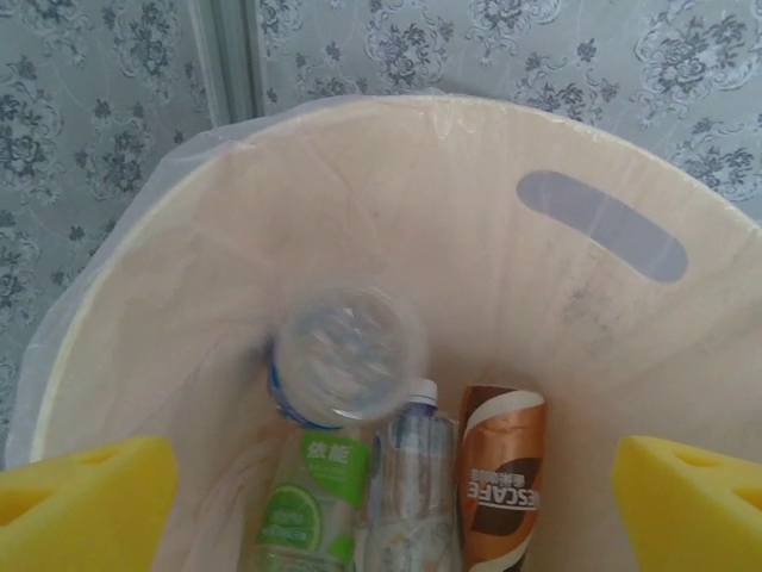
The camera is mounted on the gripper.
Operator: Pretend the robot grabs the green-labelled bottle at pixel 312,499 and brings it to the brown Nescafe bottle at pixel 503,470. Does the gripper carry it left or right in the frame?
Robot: right
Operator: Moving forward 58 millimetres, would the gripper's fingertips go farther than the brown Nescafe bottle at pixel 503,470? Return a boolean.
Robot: False
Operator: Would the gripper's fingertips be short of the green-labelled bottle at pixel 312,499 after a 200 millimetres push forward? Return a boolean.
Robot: False
